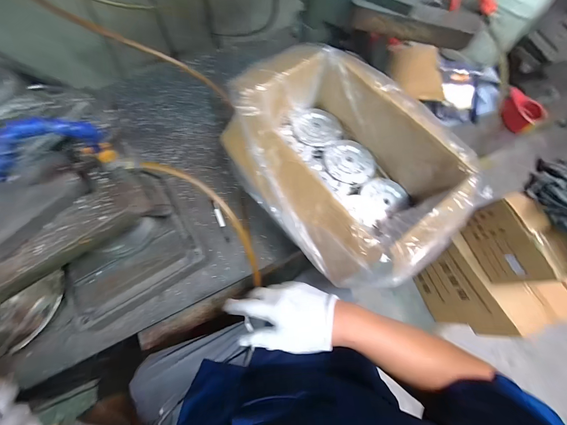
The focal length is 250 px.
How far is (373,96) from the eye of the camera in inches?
22.53

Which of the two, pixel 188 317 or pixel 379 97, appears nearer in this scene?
pixel 379 97

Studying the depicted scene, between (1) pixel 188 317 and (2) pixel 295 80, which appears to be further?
(1) pixel 188 317

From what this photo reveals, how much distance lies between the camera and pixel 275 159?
50.9 centimetres

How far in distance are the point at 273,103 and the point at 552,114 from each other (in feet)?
6.121

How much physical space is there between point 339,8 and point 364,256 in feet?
1.825

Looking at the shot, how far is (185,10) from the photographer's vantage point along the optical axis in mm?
893

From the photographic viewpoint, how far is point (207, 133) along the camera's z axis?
780mm

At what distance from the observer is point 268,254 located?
645 millimetres

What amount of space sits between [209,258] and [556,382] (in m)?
1.555

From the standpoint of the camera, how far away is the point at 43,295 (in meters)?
0.616

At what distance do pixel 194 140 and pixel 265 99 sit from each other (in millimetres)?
318

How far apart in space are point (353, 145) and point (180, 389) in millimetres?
710

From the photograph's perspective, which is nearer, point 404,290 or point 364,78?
point 364,78

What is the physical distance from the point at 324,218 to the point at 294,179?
0.094 metres

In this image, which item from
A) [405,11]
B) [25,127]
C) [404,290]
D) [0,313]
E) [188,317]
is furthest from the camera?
[404,290]

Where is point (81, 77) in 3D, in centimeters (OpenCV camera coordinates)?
(-68.5, -45.9, 85.5)

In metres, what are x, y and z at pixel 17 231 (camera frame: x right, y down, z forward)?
(-0.340, 0.025, 0.323)

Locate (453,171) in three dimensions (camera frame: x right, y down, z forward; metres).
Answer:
(0.350, -0.084, 0.515)

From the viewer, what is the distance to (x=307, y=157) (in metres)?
0.677

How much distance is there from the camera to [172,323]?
87.4cm

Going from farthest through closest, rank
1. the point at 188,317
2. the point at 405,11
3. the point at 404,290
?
the point at 404,290
the point at 188,317
the point at 405,11

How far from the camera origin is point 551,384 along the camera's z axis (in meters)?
1.090
